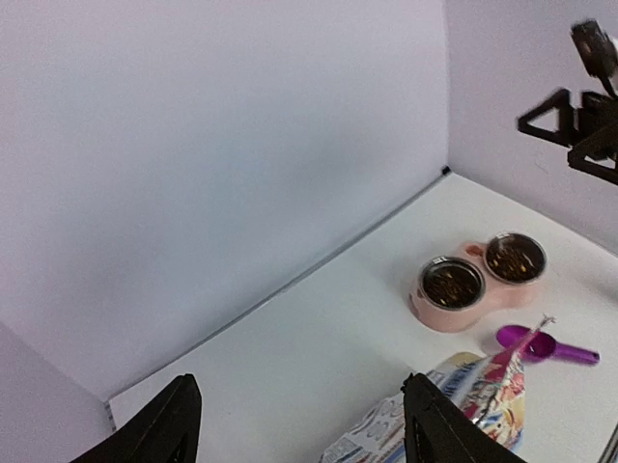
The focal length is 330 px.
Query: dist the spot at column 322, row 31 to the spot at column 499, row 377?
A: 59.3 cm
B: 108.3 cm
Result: A
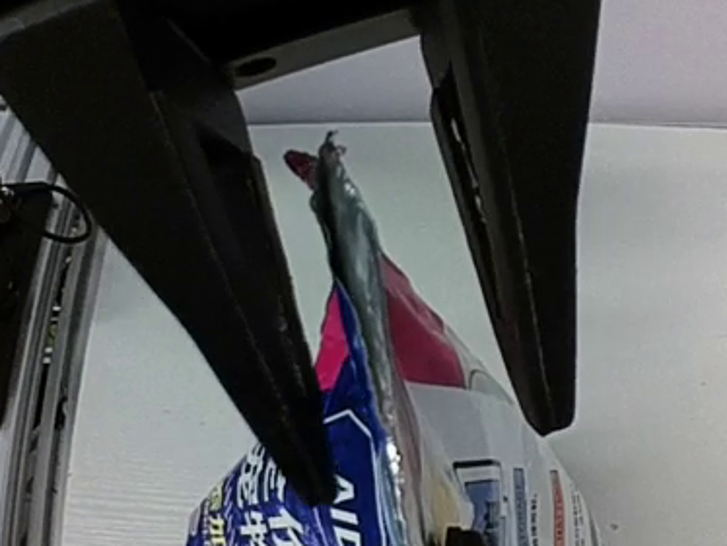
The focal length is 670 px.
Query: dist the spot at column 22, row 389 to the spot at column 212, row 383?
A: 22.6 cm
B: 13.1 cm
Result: B
